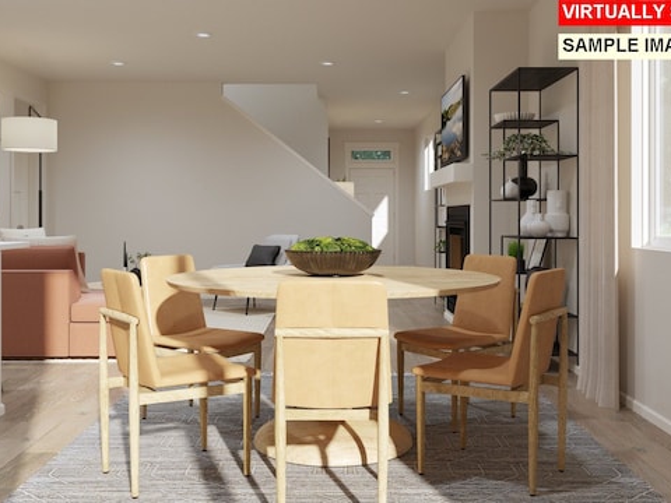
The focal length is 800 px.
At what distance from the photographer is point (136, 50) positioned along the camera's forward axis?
8.10 meters

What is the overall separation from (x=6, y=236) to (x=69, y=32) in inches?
79.2

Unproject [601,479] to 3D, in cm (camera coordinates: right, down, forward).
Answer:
(98, 84, 296)

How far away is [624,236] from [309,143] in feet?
25.2

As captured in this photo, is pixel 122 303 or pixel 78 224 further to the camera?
pixel 78 224

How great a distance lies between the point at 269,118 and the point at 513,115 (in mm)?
6487

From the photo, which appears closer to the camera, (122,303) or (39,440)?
(122,303)

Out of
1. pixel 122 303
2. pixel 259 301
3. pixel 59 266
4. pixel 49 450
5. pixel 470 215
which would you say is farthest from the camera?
pixel 259 301

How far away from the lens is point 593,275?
4.31 meters

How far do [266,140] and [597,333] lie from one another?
21.7ft

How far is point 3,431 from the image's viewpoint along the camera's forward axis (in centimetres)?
372

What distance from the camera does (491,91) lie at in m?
5.95

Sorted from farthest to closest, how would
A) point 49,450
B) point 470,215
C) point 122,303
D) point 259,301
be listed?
point 259,301 → point 470,215 → point 49,450 → point 122,303

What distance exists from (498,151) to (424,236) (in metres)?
7.95

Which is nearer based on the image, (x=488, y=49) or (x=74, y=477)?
(x=74, y=477)

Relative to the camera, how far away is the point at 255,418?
3.85m

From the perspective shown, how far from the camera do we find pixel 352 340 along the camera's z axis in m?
2.56

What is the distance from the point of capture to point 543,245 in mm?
5682

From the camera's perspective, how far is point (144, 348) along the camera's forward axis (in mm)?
2792

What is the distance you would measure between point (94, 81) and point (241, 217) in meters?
2.47

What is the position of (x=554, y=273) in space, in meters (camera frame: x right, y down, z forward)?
(0.80, 0.08, 2.93)

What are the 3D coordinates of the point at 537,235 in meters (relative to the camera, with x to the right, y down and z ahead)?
(1.29, -0.10, 5.15)

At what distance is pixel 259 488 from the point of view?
9.41 feet
